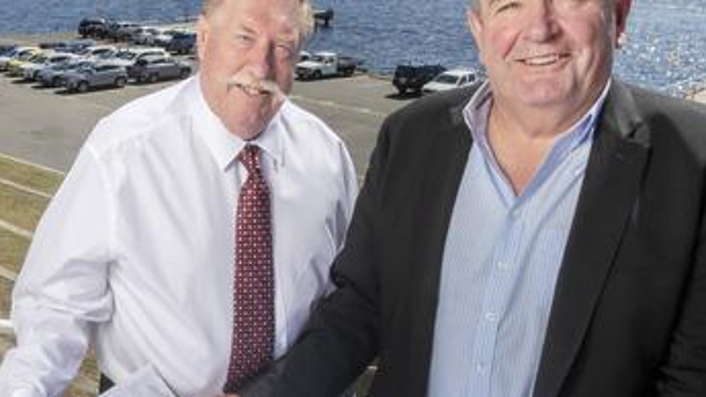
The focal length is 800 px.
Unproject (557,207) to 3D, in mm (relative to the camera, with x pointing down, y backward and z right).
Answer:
(25, -2035, 501)

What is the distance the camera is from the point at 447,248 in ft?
6.90

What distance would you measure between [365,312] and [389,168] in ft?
1.35

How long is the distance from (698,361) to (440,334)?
0.59 metres

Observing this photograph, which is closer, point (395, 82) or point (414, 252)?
point (414, 252)

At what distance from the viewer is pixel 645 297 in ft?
6.24

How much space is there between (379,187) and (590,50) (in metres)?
0.64

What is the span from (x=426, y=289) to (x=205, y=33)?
113 cm

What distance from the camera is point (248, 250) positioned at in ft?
8.49

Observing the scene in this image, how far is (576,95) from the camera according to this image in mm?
2014

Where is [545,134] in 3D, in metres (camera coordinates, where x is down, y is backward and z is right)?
(-0.16, -2.11, 0.48)

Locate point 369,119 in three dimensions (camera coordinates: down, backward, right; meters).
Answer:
(-3.11, -32.14, 0.60)

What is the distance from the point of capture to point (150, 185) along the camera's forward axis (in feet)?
8.28

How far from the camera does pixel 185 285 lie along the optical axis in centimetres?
251

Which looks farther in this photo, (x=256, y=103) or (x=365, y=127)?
(x=365, y=127)

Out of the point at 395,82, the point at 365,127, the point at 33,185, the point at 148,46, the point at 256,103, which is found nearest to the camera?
the point at 256,103

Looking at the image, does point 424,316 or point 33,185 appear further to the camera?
point 33,185

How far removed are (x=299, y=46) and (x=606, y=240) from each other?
1202 millimetres

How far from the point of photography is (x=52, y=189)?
18.1 m

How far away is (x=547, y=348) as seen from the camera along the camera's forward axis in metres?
1.95

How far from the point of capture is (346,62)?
43396 mm

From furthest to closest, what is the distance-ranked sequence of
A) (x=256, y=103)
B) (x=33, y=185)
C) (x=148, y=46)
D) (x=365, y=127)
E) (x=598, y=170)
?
(x=148, y=46)
(x=365, y=127)
(x=33, y=185)
(x=256, y=103)
(x=598, y=170)

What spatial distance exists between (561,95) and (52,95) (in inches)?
1368
